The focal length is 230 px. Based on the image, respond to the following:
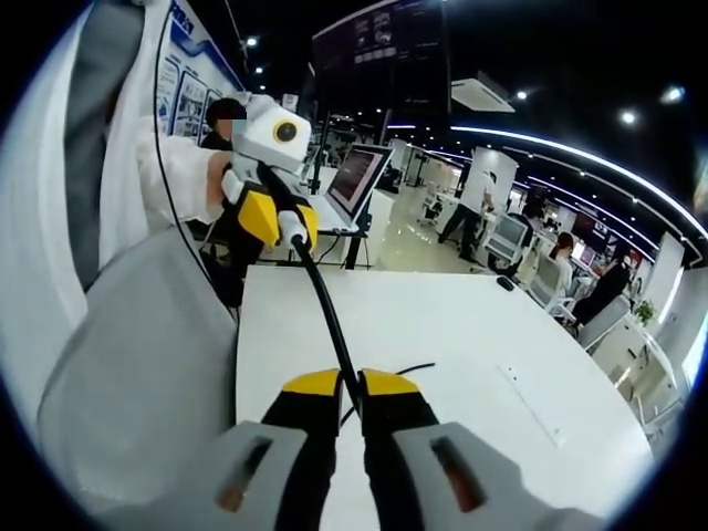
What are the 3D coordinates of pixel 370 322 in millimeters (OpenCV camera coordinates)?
(38, 132, 535)

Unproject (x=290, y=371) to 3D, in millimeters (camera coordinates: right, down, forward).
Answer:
(-110, 182, 365)

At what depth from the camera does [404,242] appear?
3.442 metres

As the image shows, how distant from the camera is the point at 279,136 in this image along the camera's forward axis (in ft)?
0.643

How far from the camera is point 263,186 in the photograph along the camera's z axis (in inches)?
6.84

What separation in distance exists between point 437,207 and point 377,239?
2.540 m

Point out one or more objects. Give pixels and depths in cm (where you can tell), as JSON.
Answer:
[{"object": "gland", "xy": [291, 228], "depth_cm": 15.7}, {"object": "cable", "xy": [325, 300]}]

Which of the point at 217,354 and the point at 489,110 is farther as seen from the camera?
the point at 489,110

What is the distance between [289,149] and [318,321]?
1.231 feet

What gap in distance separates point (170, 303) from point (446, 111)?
2.012 ft

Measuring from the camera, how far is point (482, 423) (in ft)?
1.035

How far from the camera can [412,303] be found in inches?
25.35

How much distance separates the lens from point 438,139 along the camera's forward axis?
491.2 centimetres

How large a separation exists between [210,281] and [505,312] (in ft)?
2.916

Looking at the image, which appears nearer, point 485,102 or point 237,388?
point 237,388

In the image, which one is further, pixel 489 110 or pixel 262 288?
pixel 489 110

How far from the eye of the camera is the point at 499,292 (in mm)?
847

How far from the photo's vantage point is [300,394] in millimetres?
80
